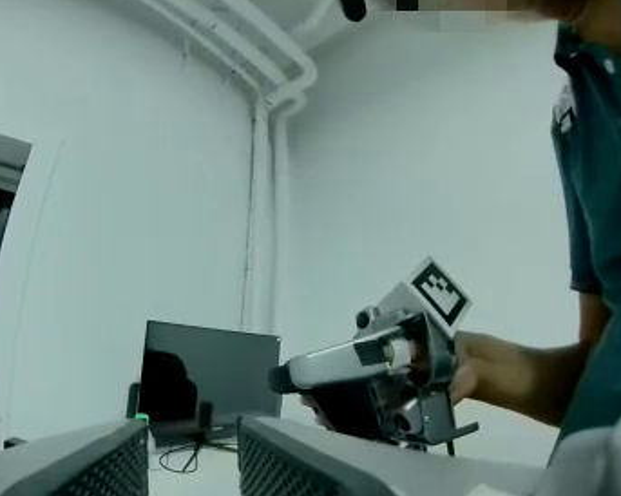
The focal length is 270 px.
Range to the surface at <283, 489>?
roughly 0.077m
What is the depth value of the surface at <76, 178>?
roughly 0.743m
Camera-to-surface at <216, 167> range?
roughly 1.419m
